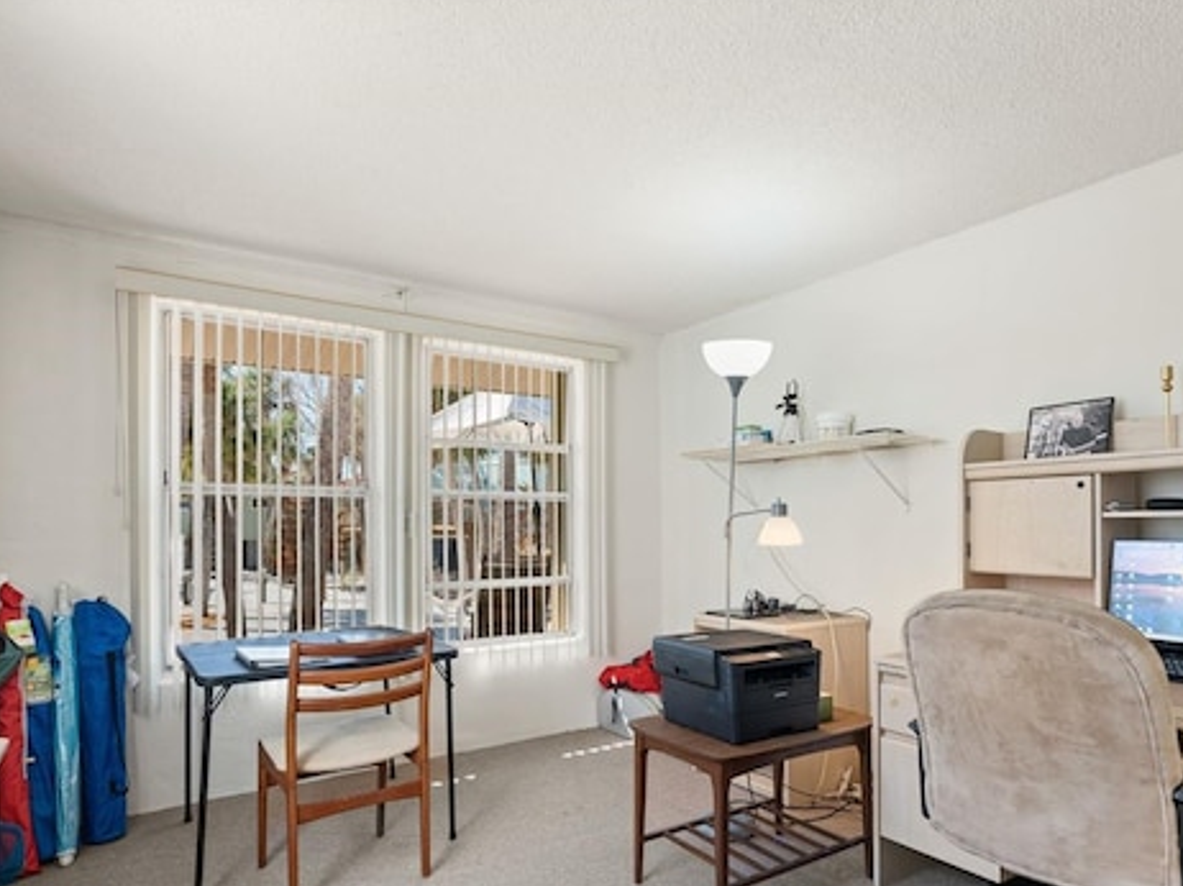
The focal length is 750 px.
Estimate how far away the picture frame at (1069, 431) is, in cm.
275.7
